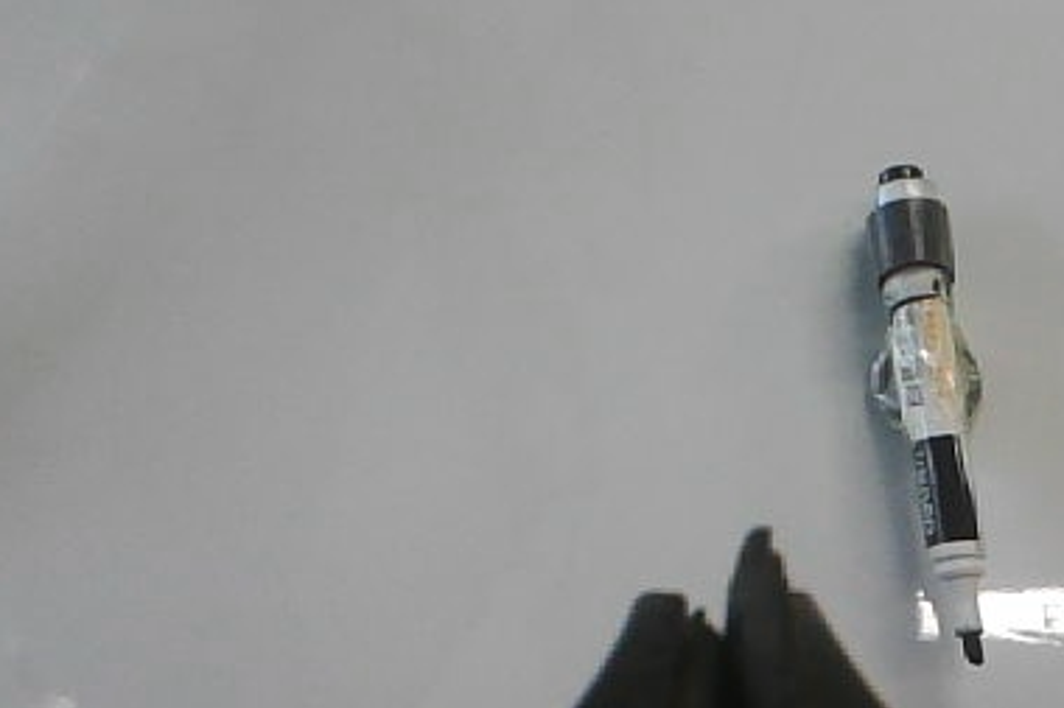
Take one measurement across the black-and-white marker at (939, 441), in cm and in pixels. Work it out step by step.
Physical size ≈ 13.6 cm
Edge pixels: (893, 166), (976, 660)
Size in the image = sqrt((976 - 893)^2 + (660 - 166)^2) = 501 px
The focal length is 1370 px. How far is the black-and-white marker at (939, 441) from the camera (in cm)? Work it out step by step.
Depth = focal length * physical size / size in the image = 1370 * 13.6 / 501 = 37.2 cm
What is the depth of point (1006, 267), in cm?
39.8
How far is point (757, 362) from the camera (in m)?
0.395
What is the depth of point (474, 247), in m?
0.409
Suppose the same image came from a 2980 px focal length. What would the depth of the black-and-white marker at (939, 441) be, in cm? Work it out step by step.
Depth = focal length * physical size / size in the image = 2980 * 13.6 / 501 = 80.9 cm
